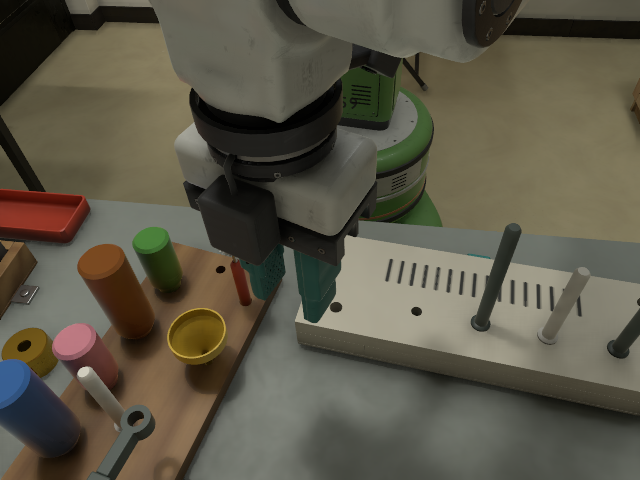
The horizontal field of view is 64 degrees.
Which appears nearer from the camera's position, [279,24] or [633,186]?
[279,24]

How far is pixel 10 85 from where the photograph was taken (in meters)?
2.333

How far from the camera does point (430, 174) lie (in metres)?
1.883

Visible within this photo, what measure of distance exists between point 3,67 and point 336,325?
244.5 centimetres

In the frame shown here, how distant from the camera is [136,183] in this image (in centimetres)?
191.2

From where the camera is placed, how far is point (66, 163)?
2007 mm

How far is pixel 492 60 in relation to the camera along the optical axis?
7.853ft

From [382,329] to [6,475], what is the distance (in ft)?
1.138

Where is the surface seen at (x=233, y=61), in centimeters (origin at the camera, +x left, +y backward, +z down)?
(3.3, -19.3, -6.7)

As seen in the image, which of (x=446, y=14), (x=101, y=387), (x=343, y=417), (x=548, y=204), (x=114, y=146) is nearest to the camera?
(x=446, y=14)

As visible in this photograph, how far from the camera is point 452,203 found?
177.9cm

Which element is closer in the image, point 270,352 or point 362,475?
point 362,475

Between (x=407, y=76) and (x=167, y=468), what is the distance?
2.182 m

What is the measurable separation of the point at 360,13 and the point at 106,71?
2651 mm

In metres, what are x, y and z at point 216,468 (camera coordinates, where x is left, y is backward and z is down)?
(0.090, -0.447, 0.199)

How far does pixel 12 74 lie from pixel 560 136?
7.857ft

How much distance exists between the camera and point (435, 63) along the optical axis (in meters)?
2.395

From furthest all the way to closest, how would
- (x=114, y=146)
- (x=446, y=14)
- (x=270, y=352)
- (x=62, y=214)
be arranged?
(x=114, y=146)
(x=62, y=214)
(x=270, y=352)
(x=446, y=14)

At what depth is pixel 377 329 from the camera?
48.3cm

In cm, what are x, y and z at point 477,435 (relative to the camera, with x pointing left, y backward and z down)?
(-14.0, -45.7, 17.4)

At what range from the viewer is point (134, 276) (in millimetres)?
465

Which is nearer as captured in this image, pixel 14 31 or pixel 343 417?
pixel 343 417

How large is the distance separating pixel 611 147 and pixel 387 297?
1.821 metres
